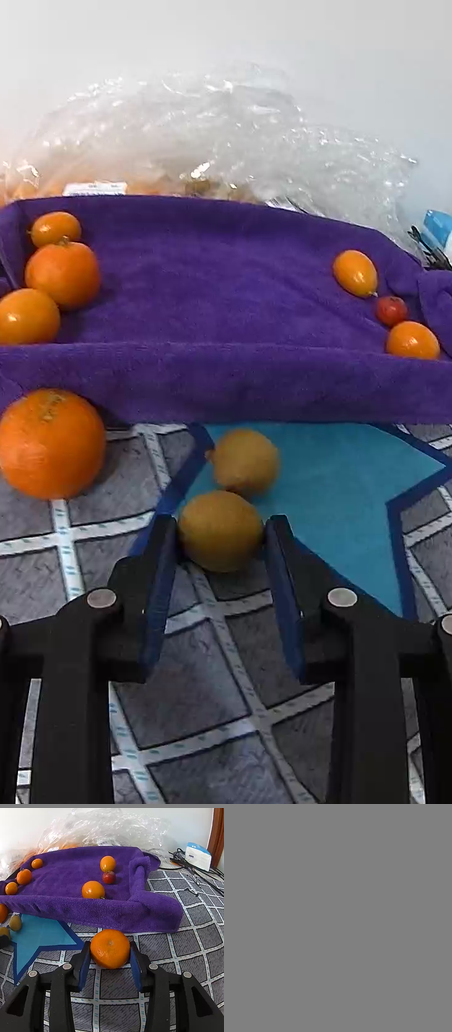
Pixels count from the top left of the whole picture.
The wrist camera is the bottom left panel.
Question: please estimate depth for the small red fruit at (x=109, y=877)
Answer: I'd estimate 7 inches.

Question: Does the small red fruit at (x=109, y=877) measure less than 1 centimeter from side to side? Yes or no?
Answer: no

